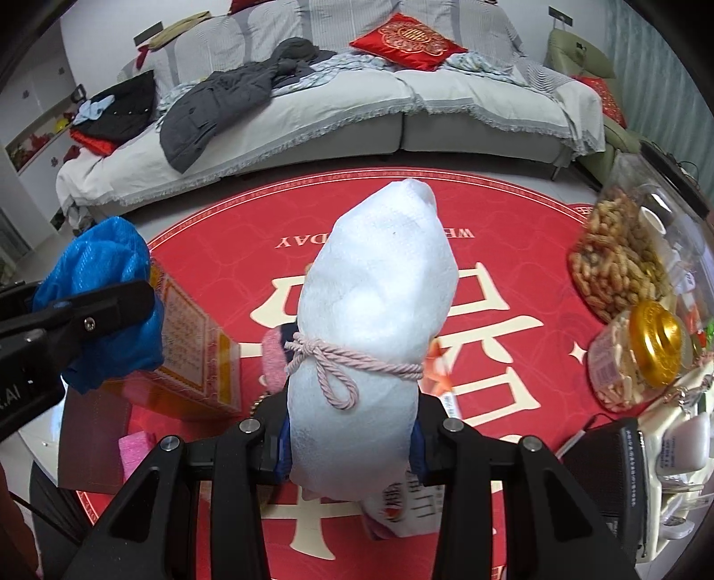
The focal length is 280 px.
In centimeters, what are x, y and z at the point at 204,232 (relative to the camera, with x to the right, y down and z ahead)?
(-22.2, -11.1, 36.8)

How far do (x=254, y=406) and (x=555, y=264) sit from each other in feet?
1.260

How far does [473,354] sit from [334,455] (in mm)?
198

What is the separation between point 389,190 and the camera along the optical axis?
8.9cm

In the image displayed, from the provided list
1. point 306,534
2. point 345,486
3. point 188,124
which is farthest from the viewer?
point 188,124

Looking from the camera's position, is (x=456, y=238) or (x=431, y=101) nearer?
(x=456, y=238)

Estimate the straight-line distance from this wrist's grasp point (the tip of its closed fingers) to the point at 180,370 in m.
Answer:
0.112

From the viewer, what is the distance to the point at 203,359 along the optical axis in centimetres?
18.2

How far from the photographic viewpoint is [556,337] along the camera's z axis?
231mm

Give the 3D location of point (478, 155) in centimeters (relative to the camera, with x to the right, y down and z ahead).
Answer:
(64.8, -75.0, 112.3)

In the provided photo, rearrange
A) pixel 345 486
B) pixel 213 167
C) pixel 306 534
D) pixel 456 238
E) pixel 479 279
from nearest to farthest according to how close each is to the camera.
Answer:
1. pixel 345 486
2. pixel 306 534
3. pixel 479 279
4. pixel 456 238
5. pixel 213 167

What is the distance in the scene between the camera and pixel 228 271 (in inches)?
12.53

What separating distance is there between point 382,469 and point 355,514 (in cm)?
14.4

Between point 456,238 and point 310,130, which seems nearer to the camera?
point 456,238

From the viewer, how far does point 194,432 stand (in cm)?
21.6

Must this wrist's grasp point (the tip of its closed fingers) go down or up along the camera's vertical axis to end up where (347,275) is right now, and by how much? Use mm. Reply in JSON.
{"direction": "up", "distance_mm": 45}

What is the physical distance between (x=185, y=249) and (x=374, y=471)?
1.309ft

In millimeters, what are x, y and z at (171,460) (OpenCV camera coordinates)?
(-50, 44, 56)

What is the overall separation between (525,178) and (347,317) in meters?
1.446

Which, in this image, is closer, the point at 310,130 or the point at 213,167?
the point at 310,130

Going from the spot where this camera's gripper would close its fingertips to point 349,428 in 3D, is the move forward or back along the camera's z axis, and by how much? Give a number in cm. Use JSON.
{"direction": "back", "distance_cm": 5.3}

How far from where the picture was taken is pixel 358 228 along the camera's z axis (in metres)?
0.085

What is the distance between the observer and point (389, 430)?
0.257 feet

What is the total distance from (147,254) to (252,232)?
0.259 m

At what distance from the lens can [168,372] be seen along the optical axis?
0.135 m

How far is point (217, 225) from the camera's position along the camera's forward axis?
0.372m

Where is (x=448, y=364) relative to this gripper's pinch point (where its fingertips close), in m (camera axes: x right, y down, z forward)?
(0.089, 0.018, 0.105)
